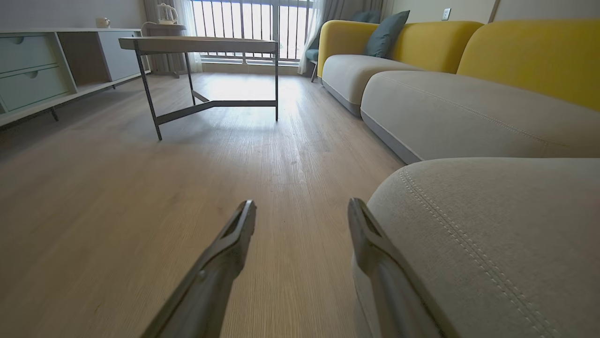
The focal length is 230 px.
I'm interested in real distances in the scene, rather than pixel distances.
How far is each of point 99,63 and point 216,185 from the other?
1.466 m

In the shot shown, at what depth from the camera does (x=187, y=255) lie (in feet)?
1.922

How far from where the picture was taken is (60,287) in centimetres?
49.6

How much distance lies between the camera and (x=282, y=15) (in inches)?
130.26

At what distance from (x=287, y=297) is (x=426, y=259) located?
35.9cm

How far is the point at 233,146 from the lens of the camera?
1164 millimetres

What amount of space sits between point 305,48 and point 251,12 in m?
0.896

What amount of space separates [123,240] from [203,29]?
347.6 cm

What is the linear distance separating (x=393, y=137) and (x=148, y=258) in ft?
3.328

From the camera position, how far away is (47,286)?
1.623 feet

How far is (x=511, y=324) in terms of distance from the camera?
15.7cm

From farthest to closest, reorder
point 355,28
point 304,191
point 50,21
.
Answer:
point 355,28, point 50,21, point 304,191

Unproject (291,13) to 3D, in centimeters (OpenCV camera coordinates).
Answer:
(-10.3, -221.1, 330.1)

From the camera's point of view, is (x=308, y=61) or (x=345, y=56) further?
(x=308, y=61)

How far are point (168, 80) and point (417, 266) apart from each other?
3.027 m

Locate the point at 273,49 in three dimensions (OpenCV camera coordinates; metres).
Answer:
(-0.131, -0.625, 1.219)

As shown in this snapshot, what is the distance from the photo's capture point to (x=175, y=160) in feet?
3.345

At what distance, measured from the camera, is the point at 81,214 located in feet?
2.302

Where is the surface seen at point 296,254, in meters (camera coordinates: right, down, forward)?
(-0.008, 0.221, 0.602)

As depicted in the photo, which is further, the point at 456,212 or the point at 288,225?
the point at 288,225

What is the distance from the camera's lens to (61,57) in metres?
1.192

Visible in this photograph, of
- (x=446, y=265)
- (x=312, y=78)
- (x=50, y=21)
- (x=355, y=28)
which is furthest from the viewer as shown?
(x=312, y=78)

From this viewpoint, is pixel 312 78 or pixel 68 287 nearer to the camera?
pixel 68 287
